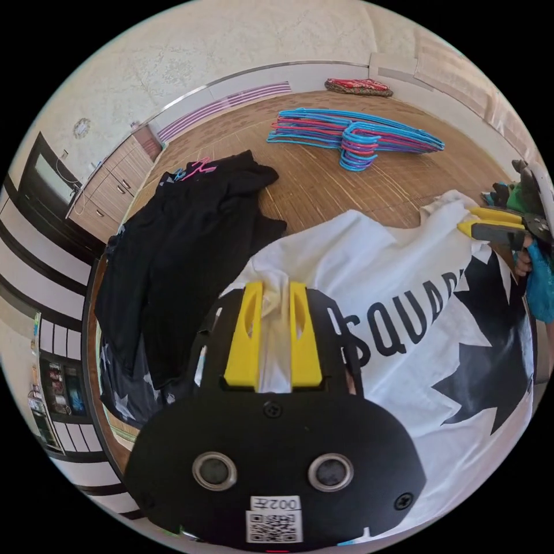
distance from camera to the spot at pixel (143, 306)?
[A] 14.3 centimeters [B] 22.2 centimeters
[B] 22.2 centimeters
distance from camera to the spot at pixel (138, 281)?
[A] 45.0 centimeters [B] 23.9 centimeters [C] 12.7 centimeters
[B] 23.9 centimeters
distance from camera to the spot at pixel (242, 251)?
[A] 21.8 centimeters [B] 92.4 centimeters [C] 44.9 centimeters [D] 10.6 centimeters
[A] 21.8 centimeters
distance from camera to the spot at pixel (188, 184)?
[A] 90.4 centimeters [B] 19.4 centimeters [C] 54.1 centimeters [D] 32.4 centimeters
[D] 32.4 centimeters
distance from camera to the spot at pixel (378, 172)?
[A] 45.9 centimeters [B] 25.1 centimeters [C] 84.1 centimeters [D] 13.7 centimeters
[B] 25.1 centimeters
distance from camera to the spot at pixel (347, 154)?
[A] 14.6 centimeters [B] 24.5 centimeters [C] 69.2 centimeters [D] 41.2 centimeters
[B] 24.5 centimeters
